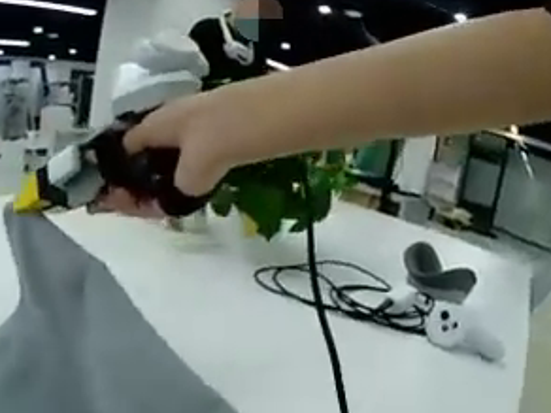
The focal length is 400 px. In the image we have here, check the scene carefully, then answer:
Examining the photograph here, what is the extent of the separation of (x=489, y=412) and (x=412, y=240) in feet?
3.243

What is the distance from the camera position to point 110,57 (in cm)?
364.7

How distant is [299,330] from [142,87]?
0.364 meters

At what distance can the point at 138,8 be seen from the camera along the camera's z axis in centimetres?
339.7

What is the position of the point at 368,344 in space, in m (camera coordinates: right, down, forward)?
(0.129, 0.180, 0.507)

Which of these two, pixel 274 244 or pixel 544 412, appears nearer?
pixel 274 244

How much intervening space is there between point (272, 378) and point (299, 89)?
0.293 m

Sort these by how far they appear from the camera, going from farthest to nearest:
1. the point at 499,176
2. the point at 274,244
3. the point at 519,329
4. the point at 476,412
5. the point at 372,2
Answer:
the point at 499,176 > the point at 372,2 > the point at 274,244 > the point at 519,329 > the point at 476,412

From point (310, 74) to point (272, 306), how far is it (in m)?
0.412

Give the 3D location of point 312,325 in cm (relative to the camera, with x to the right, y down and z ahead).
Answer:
(5.2, 16.1, 53.3)

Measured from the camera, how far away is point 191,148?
244 millimetres

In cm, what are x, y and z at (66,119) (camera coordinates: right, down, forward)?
(-173.4, -81.2, 305.2)

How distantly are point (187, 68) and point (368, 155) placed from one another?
5.334 feet

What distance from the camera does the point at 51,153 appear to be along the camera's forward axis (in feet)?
8.082

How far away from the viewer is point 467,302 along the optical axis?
30.89 inches

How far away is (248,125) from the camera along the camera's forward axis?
228 mm

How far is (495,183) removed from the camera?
5858 millimetres

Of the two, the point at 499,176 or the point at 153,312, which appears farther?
the point at 499,176

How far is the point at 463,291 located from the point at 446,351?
0.210 meters

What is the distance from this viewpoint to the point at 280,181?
68.9 centimetres

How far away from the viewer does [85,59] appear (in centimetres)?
581.2

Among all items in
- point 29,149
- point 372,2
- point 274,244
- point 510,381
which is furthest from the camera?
point 372,2
